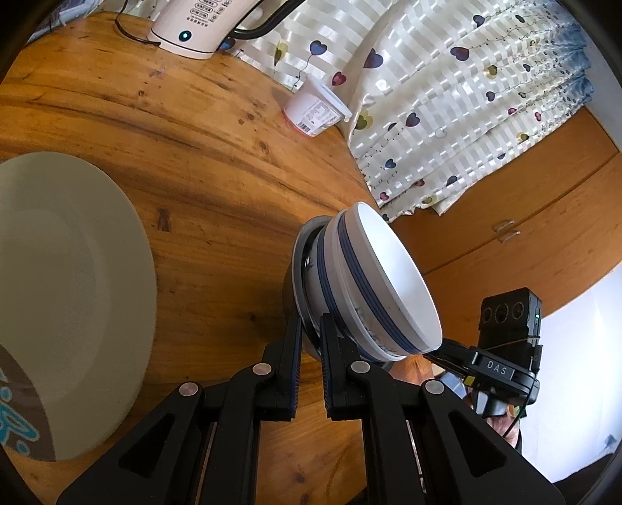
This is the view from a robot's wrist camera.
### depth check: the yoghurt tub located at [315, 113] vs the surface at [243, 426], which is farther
the yoghurt tub located at [315, 113]

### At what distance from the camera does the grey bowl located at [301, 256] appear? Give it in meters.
about 0.135m

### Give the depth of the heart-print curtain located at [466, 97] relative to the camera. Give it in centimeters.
about 59.6cm

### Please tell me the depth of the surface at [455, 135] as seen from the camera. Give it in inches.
about 28.4in

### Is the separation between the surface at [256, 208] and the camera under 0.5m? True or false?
true

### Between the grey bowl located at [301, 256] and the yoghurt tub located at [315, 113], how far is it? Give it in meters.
about 0.345m

